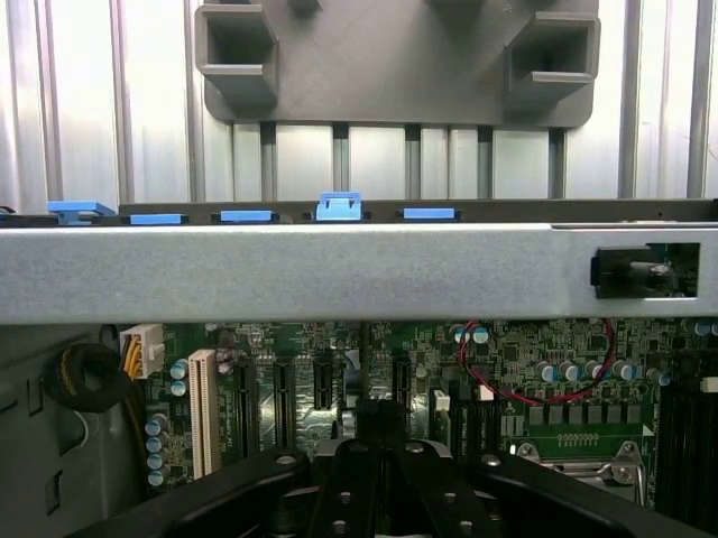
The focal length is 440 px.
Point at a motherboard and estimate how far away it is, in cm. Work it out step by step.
Pixel: (285, 383)
Opposite edges: (147, 413), (659, 413)
Apparent size = 659 − 147 = 512 px
Actual size ≈ 27.3 cm
Depth = focal length × actual size / apparent size = 440 × 27.3 / 512 = 23.5 cm
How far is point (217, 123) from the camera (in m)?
0.241
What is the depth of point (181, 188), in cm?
24.3
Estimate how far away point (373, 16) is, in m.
0.233
